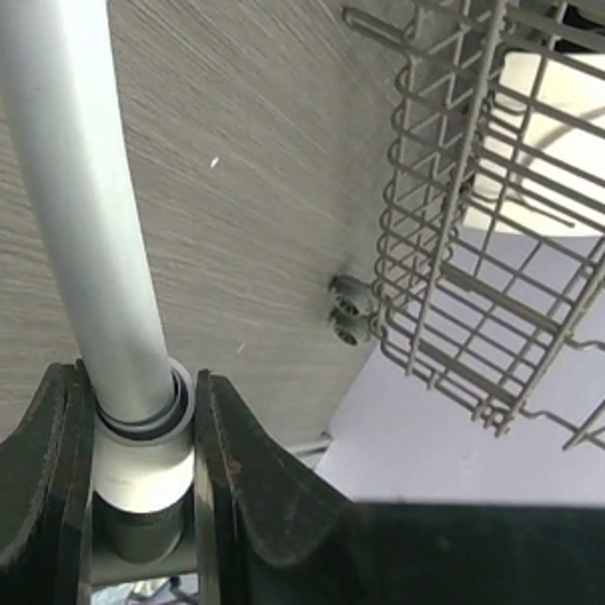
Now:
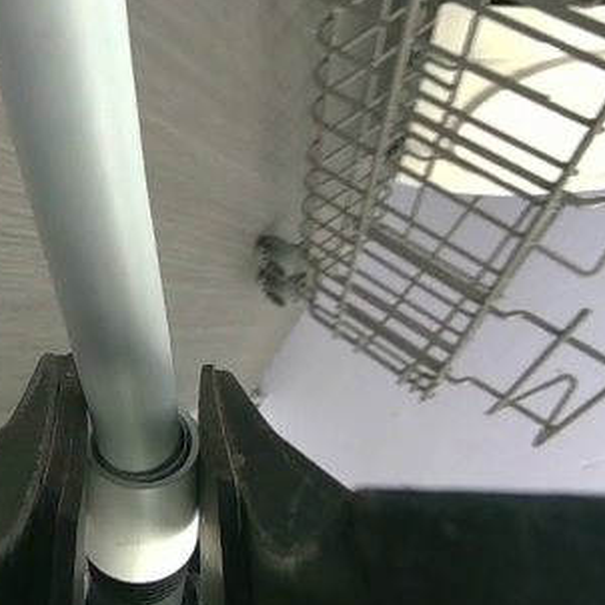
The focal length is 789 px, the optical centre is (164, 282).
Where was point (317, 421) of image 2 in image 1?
[386, 464]
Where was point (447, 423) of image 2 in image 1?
[522, 460]
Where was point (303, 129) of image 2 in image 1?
[376, 172]
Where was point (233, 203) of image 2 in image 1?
[310, 243]
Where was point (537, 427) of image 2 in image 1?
out of view
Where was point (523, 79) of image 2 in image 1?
[593, 119]
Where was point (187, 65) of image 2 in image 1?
[275, 112]
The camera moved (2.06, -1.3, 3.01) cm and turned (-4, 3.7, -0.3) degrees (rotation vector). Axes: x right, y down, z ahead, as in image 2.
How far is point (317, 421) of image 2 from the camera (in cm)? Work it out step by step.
Same point in image 1: (386, 464)
Lens distortion: small
Corrected for the turn = (386, 464) rotated by (4, -3.7, 0.3) degrees = (329, 405)
Shift in y = 405 - 421 = -16 px
Pixels from centre = 405 - 282 = 123 px
Depth = (focal length · move down - pixels from centre · move ahead) / shift = (789 · (-1.3) - 123 · 3.01) / (-16) = (-1025.7 - 370.23) / (-16) = -1395.93 / (-16) = 87.2 cm
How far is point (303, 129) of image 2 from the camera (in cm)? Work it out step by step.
Same point in image 1: (376, 172)
Lens distortion: small
Corrected for the turn = (376, 172) rotated by (4, -3.7, 0.3) degrees = (325, 118)
Shift in x = 325 - 303 = 22 px
Pixels from centre = 325 - 164 = 161 px
Depth = (focal length · move right - pixels from centre · move ahead) / shift = (789 · 2.06 - 161 · 3.01) / 22 = (1625.34 - 484.61) / 22 = 1140.73 / 22 = 51.9 cm
